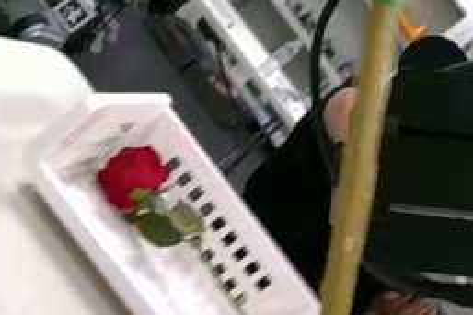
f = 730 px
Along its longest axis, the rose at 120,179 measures 8.1 centimeters.
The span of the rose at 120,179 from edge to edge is 5.2 centimeters.
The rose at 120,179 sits 84.9 centimeters from the camera.
